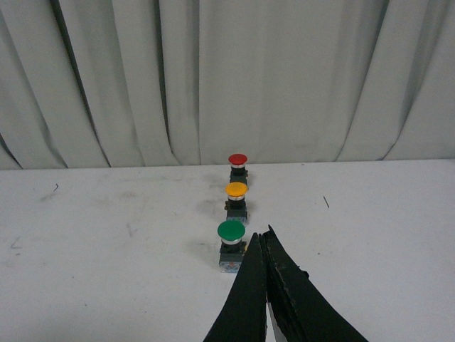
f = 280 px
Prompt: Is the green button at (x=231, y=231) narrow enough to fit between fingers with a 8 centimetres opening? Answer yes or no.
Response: yes

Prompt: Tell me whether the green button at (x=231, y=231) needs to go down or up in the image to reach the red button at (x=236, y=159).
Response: up

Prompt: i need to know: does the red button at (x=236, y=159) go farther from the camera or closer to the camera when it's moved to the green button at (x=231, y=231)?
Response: closer

